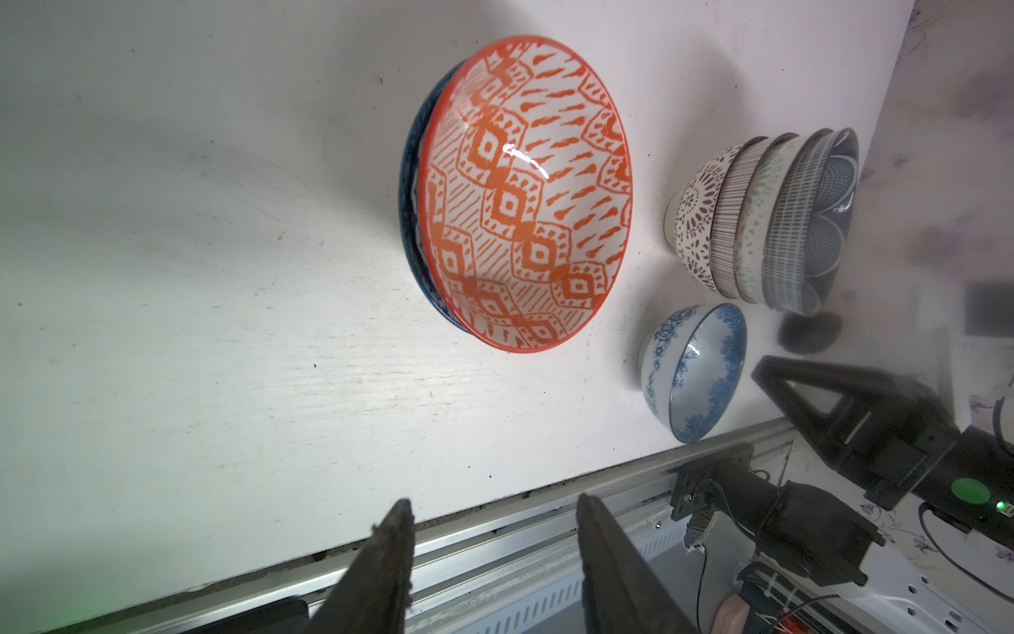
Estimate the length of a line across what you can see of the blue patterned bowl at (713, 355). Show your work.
Real size ~ 11.8 cm
Edges: (692, 306), (692, 441)
Apparent size = 441 - 306 = 135 px
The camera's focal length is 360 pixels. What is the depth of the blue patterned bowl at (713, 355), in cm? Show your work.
Distance from the camera = focal length * real size / apparent size = 360 * 11.8 / 135 = 31.5 cm
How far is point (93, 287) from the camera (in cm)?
13.3
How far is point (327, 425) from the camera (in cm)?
19.3
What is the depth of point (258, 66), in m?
0.144
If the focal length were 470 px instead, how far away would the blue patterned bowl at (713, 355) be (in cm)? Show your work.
Distance from the camera = focal length * real size / apparent size = 470 * 11.8 / 135 = 41.1 cm
